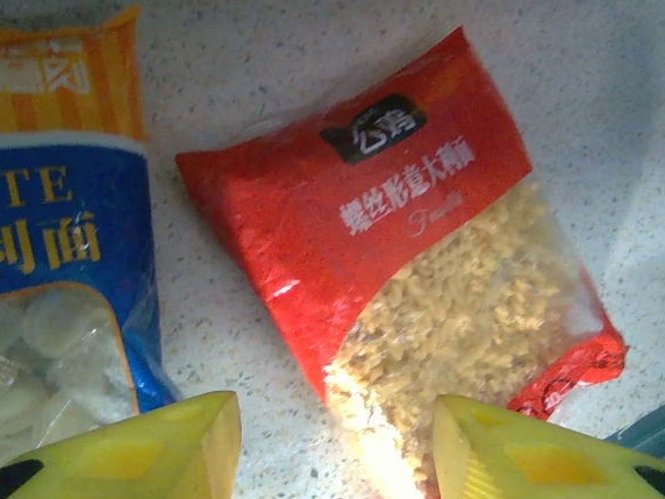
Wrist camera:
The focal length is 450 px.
Q1. The red bag @ column 422, row 264 is how far from the camera in centimetres?
A1. 20.3 cm

Q2. Tell me the distance from the viewpoint to the blue-yellow bag @ column 38, row 276. Use centimetres.
A2. 13.3 cm

Q3. Estimate the distance from the camera to the spot at pixel column 20, row 399. Use centimetres.
A3. 14.9 cm

Q4. Where along the depth axis is the spot at pixel column 188, row 276, counting from the camera in centimetres?
A4. 20.6 cm

